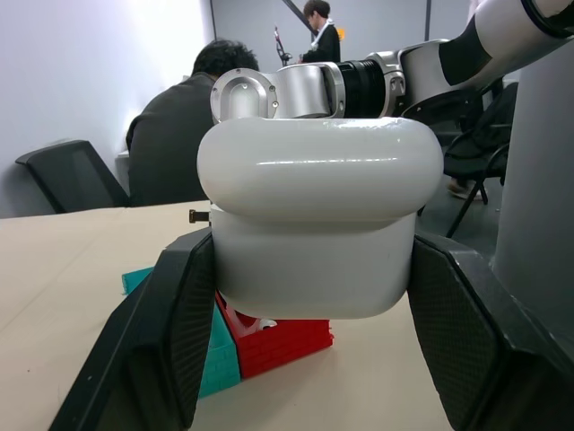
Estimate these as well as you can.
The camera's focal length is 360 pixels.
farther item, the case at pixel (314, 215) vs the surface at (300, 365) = surface at (300, 365)
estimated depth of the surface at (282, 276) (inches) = 3.4
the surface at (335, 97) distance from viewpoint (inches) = 11.1
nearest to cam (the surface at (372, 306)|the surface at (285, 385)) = surface at (372, 306)
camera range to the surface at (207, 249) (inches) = 3.5
